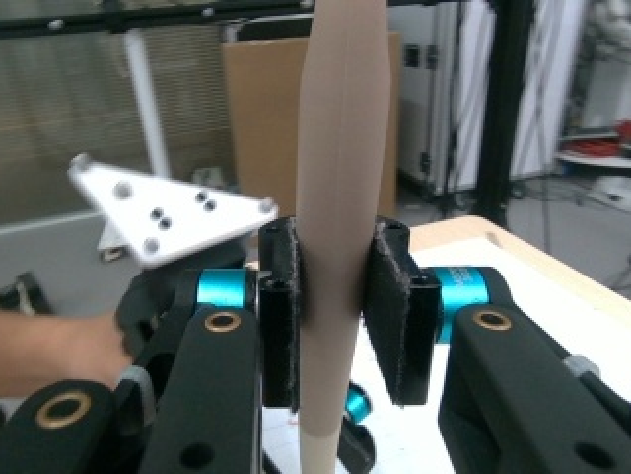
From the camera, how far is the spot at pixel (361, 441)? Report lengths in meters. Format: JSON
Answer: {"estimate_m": 0.178}
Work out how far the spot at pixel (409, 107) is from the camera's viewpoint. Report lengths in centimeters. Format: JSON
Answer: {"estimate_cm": 220.4}
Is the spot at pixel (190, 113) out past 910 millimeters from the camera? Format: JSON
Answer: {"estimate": true}
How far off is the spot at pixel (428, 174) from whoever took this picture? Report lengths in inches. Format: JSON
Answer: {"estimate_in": 85.8}
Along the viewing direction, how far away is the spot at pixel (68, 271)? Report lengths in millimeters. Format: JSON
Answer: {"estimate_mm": 1853}
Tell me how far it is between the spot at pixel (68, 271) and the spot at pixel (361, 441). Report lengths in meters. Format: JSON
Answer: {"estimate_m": 2.027}
